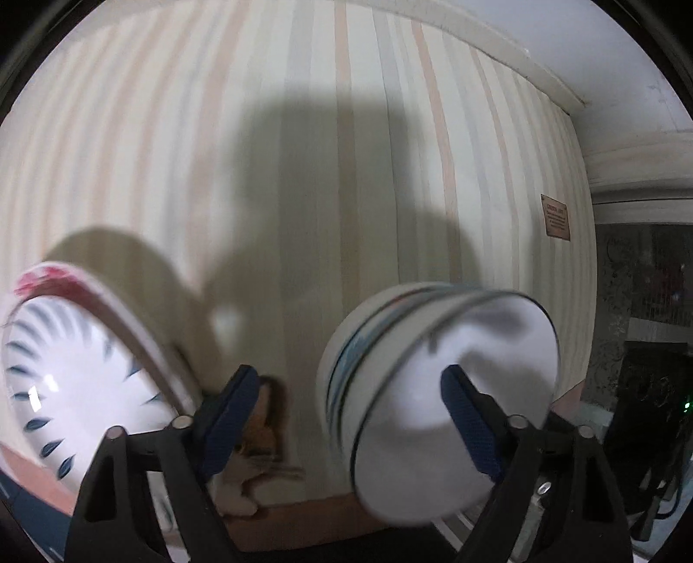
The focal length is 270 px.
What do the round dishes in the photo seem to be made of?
They seem to be made of glazed ceramic.
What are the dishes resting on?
A striped surface.
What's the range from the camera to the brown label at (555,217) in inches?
9.6 inches
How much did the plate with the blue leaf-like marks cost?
Can't tell from the photo.
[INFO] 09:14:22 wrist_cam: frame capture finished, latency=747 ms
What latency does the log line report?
747 ms
